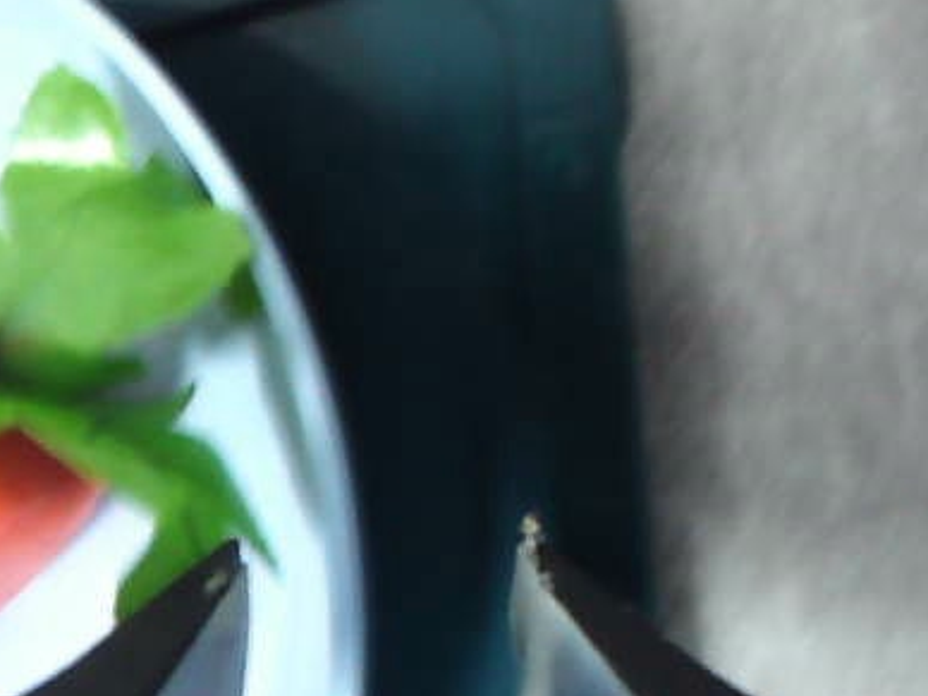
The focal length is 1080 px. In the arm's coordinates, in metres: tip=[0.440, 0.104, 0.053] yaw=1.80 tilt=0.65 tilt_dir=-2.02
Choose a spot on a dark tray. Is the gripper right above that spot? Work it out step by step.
Dark tray: pixel (398, 58)
Spot straight below the gripper: (499, 579)
Offset right in the picture ~ -0.013 m
Offset up in the picture ~ 0.073 m
Picture right, in the arm's axes = (cos(yaw), sin(yaw)) = (cos(1.80), sin(1.80)) = (-0.227, 0.974)
Picture up, in the arm's axes = (-sin(yaw), cos(yaw)) = (-0.974, -0.227)
Move = offset right * picture right + offset up * picture up = -0.013 * (-0.227, 0.974) + 0.073 * (-0.974, -0.227) = (-0.068, -0.029) m
New position = tip + move = (0.440, 0.104) + (-0.068, -0.029) = (0.372, 0.075) m
Length of the move = sqrt((-0.068)**2 + (-0.029)**2) = 0.074 m
Lined up (within 0.02 m)? 0.074 >= 0.02, so no
